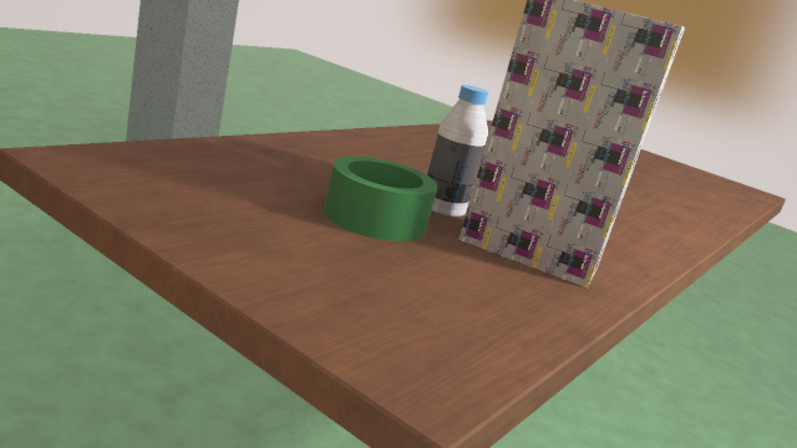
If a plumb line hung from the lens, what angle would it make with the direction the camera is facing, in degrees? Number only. 70
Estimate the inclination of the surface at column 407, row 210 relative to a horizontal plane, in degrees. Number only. 90
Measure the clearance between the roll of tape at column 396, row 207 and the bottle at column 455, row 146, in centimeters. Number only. 4
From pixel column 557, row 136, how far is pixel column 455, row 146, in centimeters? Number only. 13
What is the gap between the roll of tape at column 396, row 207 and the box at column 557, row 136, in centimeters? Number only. 3
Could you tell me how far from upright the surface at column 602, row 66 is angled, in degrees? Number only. 0
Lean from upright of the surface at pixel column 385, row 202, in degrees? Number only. 0
